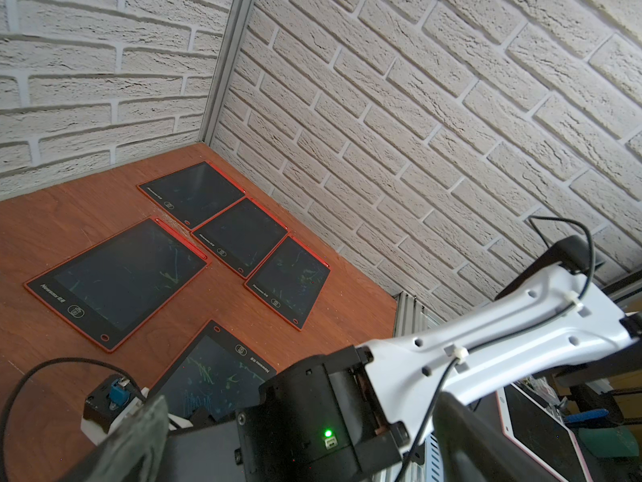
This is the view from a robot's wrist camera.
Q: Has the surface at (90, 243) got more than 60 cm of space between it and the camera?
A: no
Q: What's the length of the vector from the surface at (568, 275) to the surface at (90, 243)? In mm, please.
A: 597 mm or so.
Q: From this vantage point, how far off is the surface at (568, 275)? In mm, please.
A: It's about 230 mm away.
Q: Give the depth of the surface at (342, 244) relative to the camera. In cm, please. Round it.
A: Looks like 77 cm.
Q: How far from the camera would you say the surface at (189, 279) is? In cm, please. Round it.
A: It's 46 cm away.
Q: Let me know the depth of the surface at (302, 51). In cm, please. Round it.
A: About 61 cm from the camera.
